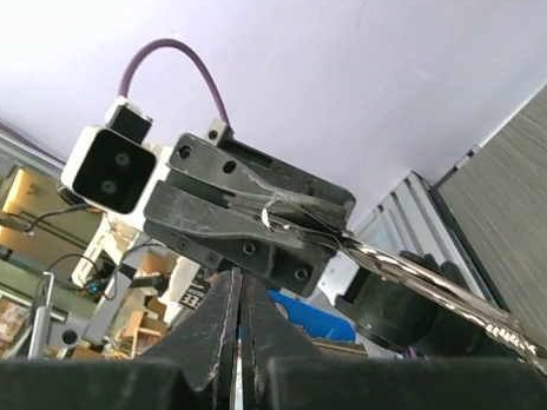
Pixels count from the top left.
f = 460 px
Depth-wise, pixel (159,73) exceeds pixel (231,243) by 40.4 centimeters.
Pixel (518,60) is at a depth of 64.1 centimeters.
The vector from pixel (213,113) to pixel (278,265) has a length of 48.2 centimeters.
The camera's distance to pixel (213,113) comes out to 67.8 centimeters.
The straight-line distance between pixel (159,73) and pixel (518,60) is 48.4 centimeters.
Pixel (534,127) appears at a camera distance of 55.9 centimeters.
For pixel (278,265) versus pixel (422,225), closer to the camera is pixel (278,265).
